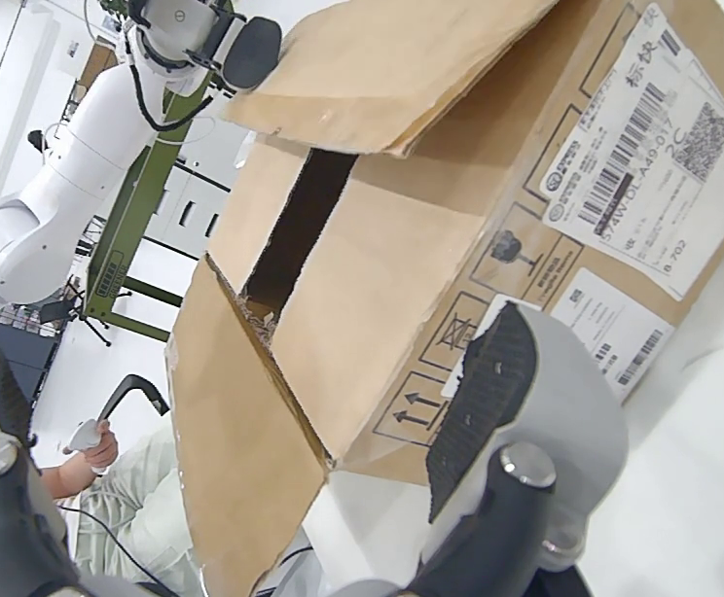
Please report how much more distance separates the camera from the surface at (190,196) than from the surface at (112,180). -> 1603 mm
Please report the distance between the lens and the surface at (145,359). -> 3064 mm
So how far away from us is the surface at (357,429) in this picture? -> 199 mm
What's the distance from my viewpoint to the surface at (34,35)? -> 5111 mm
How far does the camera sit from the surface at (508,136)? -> 185 mm
